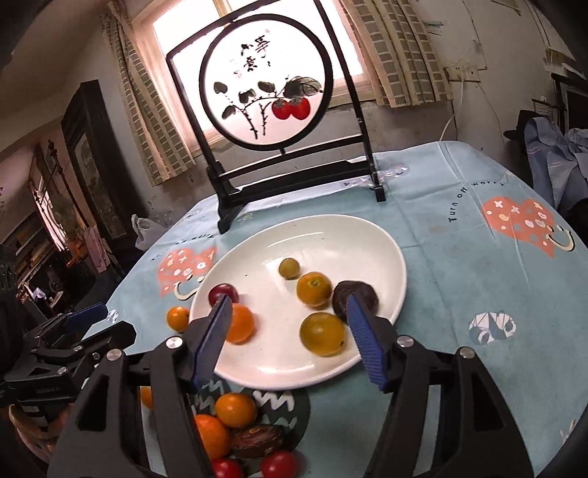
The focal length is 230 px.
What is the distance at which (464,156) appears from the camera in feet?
1.236

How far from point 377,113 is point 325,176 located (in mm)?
666

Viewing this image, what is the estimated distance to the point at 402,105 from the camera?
0.639 m

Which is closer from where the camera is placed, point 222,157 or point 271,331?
point 271,331

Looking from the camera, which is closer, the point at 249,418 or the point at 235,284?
the point at 249,418

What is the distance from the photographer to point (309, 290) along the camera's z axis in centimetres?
22.0

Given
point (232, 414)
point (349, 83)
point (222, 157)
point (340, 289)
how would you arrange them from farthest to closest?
1. point (222, 157)
2. point (349, 83)
3. point (340, 289)
4. point (232, 414)

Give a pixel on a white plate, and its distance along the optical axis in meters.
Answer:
[330,231], 0.323 meters

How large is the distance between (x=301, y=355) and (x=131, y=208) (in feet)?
5.360

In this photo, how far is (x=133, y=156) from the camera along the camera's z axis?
4.016 feet

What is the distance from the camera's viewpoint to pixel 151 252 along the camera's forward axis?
0.514 metres

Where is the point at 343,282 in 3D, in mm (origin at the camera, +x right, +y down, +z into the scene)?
(52, 42, 219)

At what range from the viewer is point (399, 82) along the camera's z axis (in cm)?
59.5

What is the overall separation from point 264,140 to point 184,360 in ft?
1.478

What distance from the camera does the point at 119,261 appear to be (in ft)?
5.149

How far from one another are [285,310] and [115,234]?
1823mm

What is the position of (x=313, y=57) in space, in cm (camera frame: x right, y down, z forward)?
(3.8, -31.5, 29.6)

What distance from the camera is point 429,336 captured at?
6.32 inches
